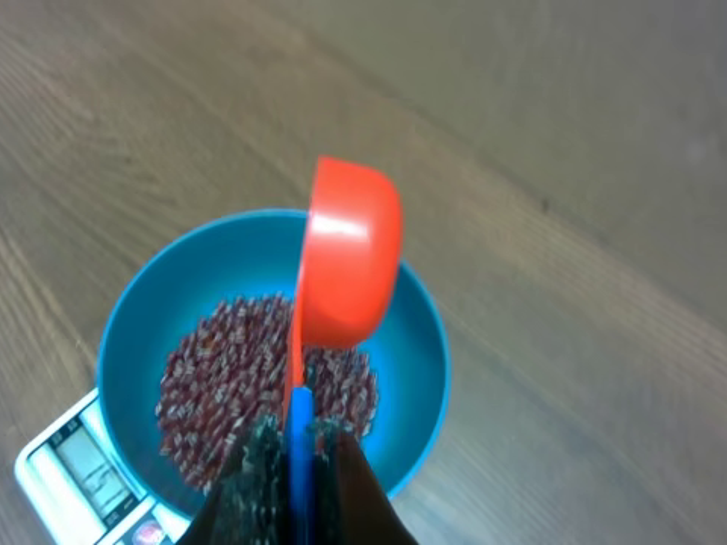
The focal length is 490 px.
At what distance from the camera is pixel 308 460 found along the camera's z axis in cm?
8.1

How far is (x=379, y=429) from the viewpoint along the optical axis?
277 millimetres

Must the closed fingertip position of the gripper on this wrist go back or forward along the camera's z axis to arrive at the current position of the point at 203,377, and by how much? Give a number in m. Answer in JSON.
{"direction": "forward", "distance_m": 0.172}

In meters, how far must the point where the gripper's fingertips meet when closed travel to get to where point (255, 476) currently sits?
0.03

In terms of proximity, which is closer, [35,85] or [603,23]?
[603,23]

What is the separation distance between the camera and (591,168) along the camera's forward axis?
1.355ft

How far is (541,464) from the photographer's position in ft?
1.08

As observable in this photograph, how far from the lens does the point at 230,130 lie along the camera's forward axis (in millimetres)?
455

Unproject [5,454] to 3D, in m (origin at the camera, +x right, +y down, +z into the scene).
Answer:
(-0.219, 0.112, 0.279)

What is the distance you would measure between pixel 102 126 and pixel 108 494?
330mm

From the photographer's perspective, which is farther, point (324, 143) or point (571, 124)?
point (324, 143)

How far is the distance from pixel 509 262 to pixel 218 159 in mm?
267

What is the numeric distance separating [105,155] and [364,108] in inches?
9.91

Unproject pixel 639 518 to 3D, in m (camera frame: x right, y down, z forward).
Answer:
(0.170, 0.152, 0.321)

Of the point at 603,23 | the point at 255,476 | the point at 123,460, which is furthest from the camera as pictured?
the point at 603,23

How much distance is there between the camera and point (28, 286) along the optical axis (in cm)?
33.9

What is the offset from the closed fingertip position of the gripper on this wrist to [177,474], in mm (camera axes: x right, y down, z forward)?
(-81, 65, 139)

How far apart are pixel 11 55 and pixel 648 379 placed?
25.77 inches

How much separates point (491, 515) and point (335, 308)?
0.766 feet

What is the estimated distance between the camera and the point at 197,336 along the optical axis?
287mm

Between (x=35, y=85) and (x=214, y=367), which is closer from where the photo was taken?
(x=214, y=367)

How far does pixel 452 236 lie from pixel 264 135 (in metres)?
0.20

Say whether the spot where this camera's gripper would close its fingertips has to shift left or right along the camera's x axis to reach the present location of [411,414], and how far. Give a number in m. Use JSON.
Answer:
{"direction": "right", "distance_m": 0.034}

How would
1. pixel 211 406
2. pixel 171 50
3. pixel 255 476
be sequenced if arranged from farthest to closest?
pixel 171 50
pixel 211 406
pixel 255 476

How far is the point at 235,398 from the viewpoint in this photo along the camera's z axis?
0.26 meters

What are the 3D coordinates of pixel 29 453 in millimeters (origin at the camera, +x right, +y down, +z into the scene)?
(-195, 106, 268)

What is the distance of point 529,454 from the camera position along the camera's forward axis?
332 mm
